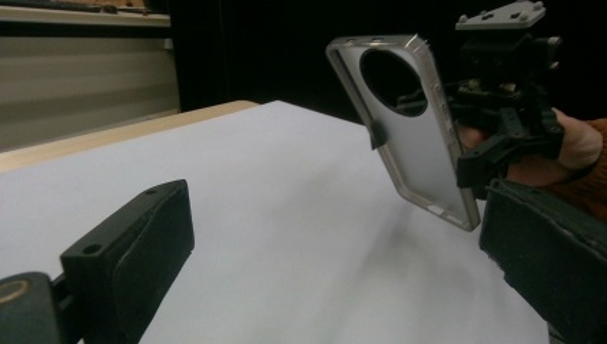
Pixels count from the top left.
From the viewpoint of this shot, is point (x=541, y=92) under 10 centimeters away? nope
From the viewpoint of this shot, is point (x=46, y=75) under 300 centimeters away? yep
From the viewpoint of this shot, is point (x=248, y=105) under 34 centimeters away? nope
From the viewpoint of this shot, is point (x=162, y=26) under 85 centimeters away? nope
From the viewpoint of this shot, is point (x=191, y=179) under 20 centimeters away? nope
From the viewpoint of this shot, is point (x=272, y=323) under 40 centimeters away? yep
